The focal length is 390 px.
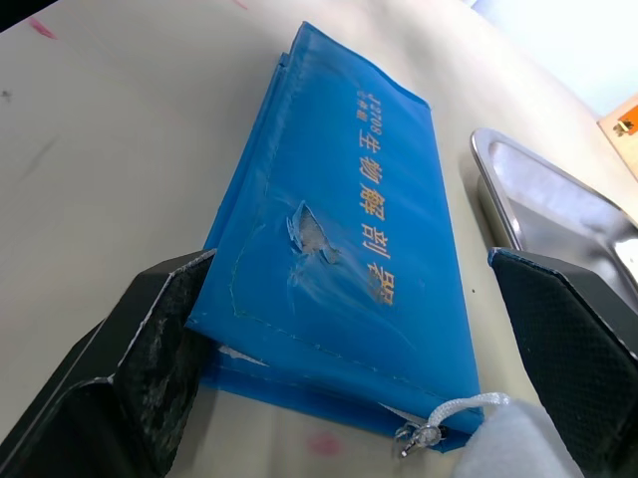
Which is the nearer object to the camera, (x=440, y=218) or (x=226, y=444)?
(x=226, y=444)

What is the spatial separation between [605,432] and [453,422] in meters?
0.04

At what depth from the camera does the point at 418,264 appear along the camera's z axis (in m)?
0.12

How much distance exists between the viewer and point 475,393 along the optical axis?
101mm

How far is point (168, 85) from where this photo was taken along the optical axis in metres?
0.14

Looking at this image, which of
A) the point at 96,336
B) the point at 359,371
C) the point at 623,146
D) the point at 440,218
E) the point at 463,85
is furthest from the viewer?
the point at 623,146

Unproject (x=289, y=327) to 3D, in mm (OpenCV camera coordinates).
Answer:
(-6, 20, 83)

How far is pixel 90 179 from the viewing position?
0.331 feet

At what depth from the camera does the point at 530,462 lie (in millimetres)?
74

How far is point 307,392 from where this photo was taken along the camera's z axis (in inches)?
3.55

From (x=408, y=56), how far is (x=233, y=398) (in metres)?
0.30

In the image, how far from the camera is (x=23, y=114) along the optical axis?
102 millimetres

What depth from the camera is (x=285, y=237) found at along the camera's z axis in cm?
9.9

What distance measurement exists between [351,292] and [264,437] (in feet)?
0.13

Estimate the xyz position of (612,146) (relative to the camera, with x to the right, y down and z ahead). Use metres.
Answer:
(0.486, -0.146, 0.634)

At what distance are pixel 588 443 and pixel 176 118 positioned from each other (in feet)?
0.45

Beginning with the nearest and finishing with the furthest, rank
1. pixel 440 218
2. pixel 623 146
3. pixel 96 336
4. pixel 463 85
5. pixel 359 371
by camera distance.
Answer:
pixel 96 336 → pixel 359 371 → pixel 440 218 → pixel 463 85 → pixel 623 146

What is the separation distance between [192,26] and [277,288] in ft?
0.46

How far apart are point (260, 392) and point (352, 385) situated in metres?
0.02

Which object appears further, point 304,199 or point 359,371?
point 304,199

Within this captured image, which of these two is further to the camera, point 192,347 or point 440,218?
point 440,218

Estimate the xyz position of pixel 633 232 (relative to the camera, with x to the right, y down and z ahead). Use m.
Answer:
(0.243, -0.002, 0.296)

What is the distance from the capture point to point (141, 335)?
0.202 feet
